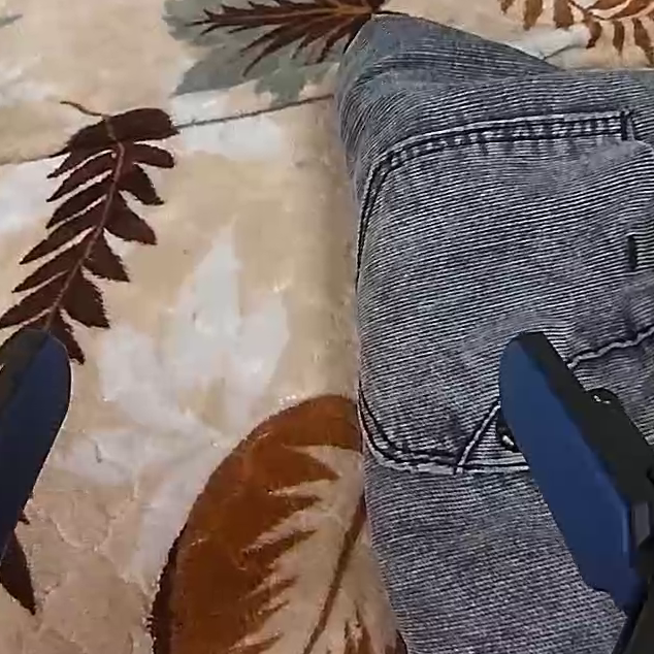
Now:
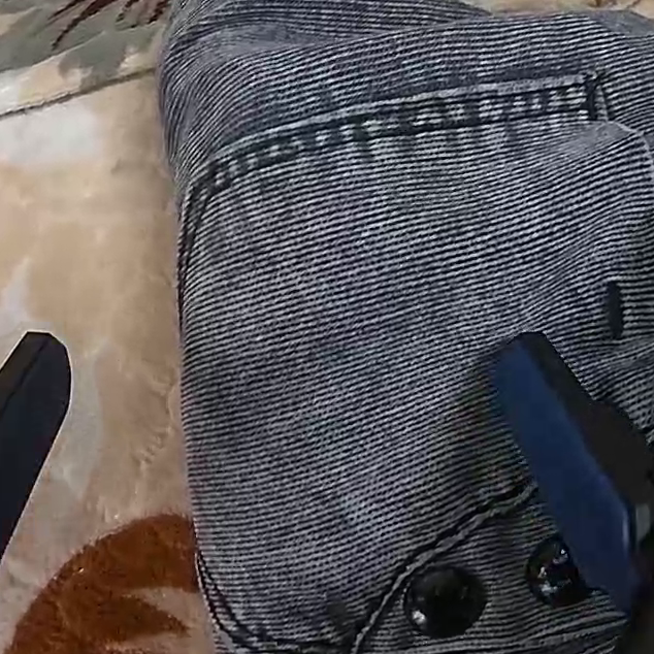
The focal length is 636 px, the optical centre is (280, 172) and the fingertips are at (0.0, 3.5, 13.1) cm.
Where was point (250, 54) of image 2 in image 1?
[412, 87]
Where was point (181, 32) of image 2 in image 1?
[359, 71]
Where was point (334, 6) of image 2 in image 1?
[463, 60]
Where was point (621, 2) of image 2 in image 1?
out of view
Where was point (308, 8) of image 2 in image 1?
[446, 61]
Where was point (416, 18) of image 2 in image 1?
[515, 71]
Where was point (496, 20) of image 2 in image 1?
[566, 74]
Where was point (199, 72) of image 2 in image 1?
[378, 97]
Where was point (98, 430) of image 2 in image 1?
[284, 338]
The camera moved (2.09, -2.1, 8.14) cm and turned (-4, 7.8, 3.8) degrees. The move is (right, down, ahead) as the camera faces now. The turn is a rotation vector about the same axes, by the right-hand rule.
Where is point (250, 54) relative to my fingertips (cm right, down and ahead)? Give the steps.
Same point in image 1: (412, 87)
Lens distortion: too large to triangulate
Estimated depth ≈ 14.2 cm
Right of the camera = (x - centre x) × depth / focal length = (250 - 280) × 14.2 / 636 = -0.7 cm
Down from the camera = (y - centre y) × depth / focal length = (54 - 172) × 14.2 / 636 = -2.6 cm
From the fingertips = (right, down, depth) - fingertips = (-0.7, -2.6, 14.2) - (0.0, 3.5, 13.1) = (-0.7, -6.1, 1.1) cm
Would the fingertips close on that exact spot? no
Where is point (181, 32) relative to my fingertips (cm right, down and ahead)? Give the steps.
Same point in image 1: (359, 71)
Lens distortion: too large to triangulate
Estimated depth ≈ 16.3 cm
Right of the camera = (x - centre x) × depth / focal length = (181 - 280) × 16.3 / 636 = -2.5 cm
Down from the camera = (y - centre y) × depth / focal length = (32 - 172) × 16.3 / 636 = -3.6 cm
From the fingertips = (right, down, depth) - fingertips = (-2.5, -3.6, 16.3) - (0.0, 3.5, 13.1) = (-2.5, -7.1, 3.2) cm
Would the fingertips close on that exact spot? no
